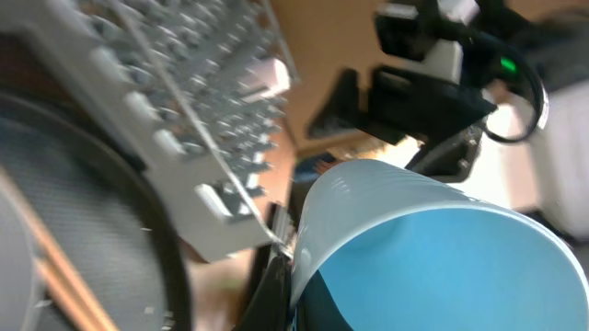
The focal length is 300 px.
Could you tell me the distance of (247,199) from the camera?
1.073 feet

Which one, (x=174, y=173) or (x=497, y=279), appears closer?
(x=497, y=279)

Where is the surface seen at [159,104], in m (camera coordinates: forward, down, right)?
(0.264, -0.055, -0.120)

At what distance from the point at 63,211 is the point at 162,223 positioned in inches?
3.73

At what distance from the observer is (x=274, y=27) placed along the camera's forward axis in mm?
675

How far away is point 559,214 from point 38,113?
0.540 meters

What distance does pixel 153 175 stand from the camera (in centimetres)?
30.3

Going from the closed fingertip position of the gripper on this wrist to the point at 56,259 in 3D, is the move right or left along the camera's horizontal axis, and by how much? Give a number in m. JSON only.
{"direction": "left", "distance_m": 0.176}

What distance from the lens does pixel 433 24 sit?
21.9 cm

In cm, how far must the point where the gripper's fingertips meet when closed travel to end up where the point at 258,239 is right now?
27.5

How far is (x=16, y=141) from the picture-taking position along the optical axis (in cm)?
21.8

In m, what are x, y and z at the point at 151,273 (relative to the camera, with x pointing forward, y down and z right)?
(0.303, 0.110, -0.146)

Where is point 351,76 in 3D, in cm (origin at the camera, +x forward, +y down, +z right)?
(27.8, -8.3, 5.2)

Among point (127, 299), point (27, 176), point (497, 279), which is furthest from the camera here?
point (127, 299)

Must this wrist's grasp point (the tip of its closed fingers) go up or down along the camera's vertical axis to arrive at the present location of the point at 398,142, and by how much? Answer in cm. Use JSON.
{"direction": "up", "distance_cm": 5.7}

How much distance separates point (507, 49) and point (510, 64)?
0.047 feet

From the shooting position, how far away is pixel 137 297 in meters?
0.281

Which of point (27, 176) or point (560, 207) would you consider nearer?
point (27, 176)

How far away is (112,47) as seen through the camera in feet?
0.770

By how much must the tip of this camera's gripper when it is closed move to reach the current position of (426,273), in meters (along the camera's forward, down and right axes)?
(0.041, 0.015, 0.061)

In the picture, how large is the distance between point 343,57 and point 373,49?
74mm

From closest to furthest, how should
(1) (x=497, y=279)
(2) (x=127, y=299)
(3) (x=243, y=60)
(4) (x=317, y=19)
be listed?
(1) (x=497, y=279)
(2) (x=127, y=299)
(3) (x=243, y=60)
(4) (x=317, y=19)

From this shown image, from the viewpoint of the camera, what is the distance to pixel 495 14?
274mm

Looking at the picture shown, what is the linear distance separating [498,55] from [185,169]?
316 mm

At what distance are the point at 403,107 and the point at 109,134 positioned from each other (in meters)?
0.274

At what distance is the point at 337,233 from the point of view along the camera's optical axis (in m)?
0.079

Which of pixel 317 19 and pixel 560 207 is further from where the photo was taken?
pixel 317 19
